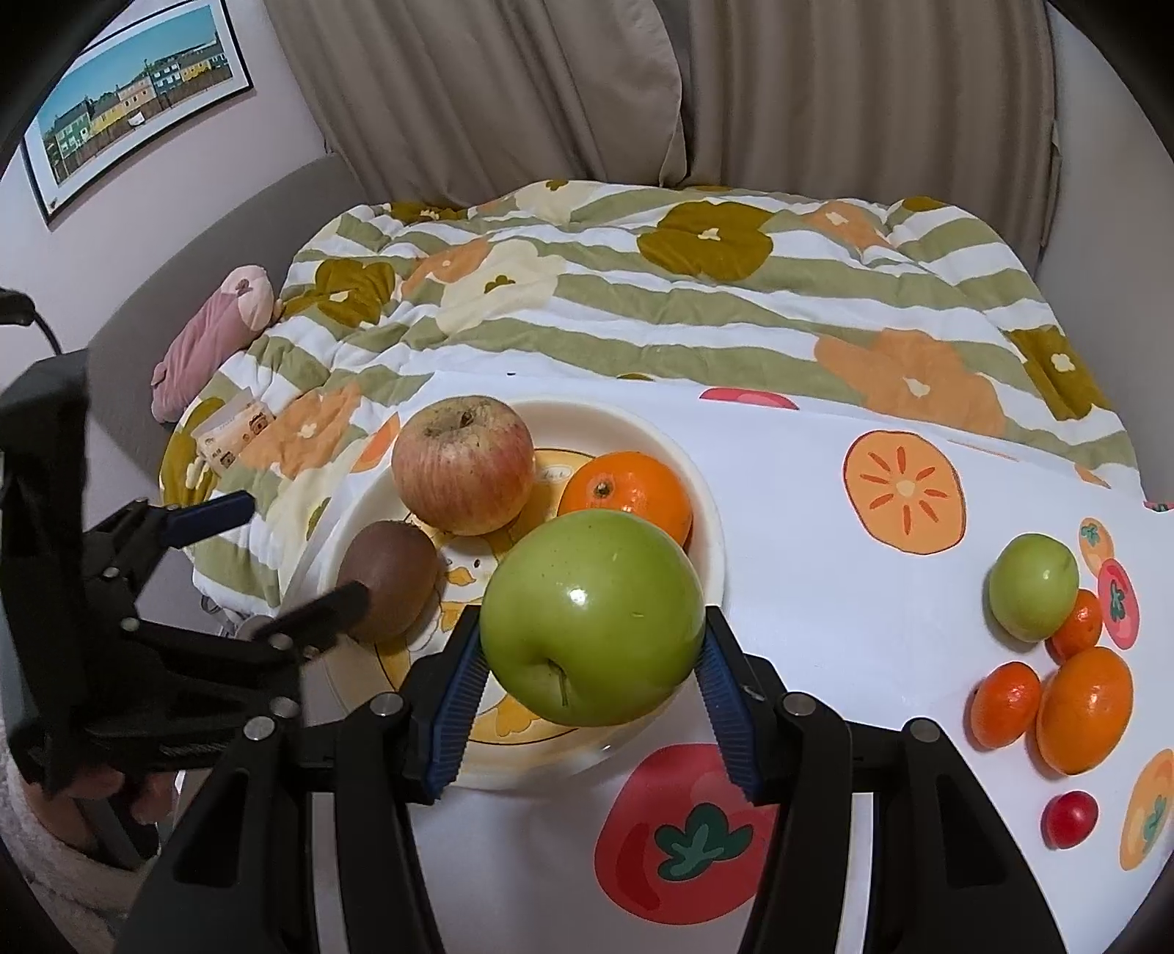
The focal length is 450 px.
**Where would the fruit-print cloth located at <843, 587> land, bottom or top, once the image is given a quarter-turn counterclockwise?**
top

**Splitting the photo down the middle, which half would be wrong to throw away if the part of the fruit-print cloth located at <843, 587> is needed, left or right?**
right

